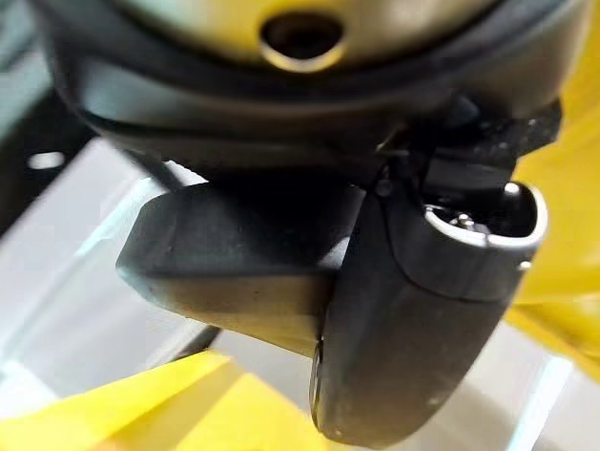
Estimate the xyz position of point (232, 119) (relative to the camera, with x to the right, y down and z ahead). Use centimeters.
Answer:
(-1.3, -2.0, 5.6)

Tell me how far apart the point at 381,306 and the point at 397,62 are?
0.047 m

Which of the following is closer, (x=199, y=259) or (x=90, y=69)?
(x=90, y=69)

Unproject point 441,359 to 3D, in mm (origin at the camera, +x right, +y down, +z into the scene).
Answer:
(32, 30, 63)

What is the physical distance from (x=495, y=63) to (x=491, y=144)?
1.4 cm

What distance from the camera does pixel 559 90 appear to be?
5.3cm

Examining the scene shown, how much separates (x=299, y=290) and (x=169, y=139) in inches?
1.92

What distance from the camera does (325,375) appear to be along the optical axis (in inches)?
3.17

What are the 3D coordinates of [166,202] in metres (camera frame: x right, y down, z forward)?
(-0.043, -0.007, 0.096)

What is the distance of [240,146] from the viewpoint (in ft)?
0.205

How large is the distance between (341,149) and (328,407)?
7.1 centimetres

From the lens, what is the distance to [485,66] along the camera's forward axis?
0.046 metres

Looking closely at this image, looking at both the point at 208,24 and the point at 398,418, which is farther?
the point at 398,418

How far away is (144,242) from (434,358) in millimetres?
88

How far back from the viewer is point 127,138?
0.213 ft

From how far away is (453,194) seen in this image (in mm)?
57

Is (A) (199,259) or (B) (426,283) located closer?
(B) (426,283)

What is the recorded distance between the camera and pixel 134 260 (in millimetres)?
92

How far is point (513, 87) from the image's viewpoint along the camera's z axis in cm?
4.8

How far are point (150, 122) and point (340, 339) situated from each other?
6.7 centimetres

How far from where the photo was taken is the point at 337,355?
0.250 feet
